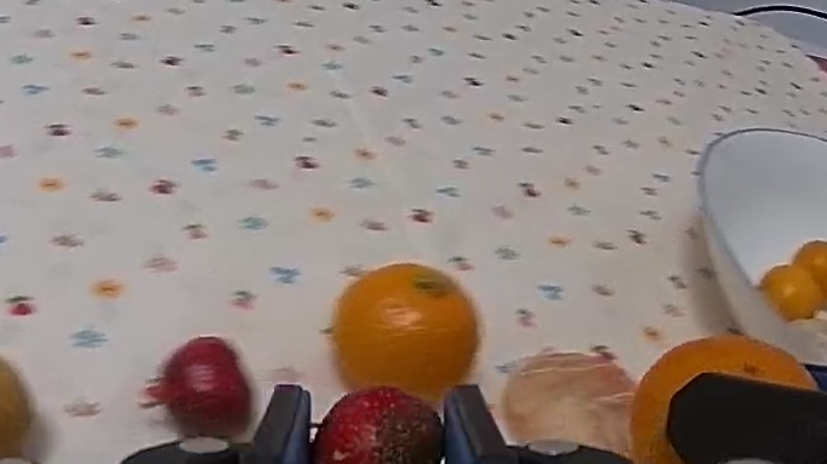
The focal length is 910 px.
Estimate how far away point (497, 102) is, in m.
0.409
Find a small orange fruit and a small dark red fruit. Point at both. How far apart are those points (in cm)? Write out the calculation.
Small orange fruit: at (406, 322), depth ~ 22.6 cm
Small dark red fruit: at (380, 442), depth ~ 13.2 cm
Gap in the image plane ~ 0.8 cm
Depth gap = 22.6 - 13.2 = 9.4 cm
Straight-line distance = sqrt(gap in the image plane**2 + depth gap**2) = sqrt(0.8**2 + 9.4**2) = 9.4 cm
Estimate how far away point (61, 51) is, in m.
0.343
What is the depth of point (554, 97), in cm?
43.3
